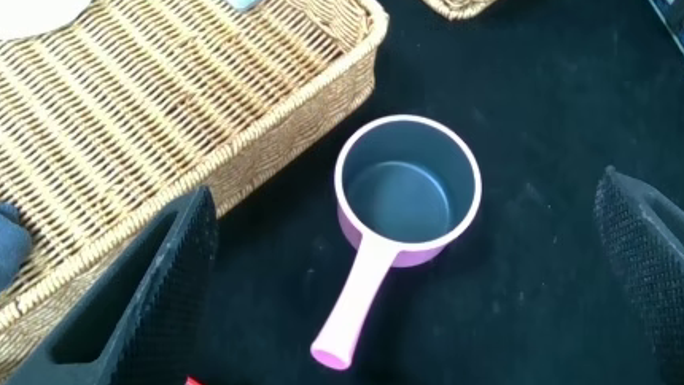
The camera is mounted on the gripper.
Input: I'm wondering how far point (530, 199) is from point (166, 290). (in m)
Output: 0.308
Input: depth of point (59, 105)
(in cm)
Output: 35.7
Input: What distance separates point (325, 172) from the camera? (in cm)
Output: 35.7
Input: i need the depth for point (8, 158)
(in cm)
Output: 34.0
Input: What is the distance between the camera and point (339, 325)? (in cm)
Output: 25.5
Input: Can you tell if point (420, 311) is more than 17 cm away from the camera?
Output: Yep.
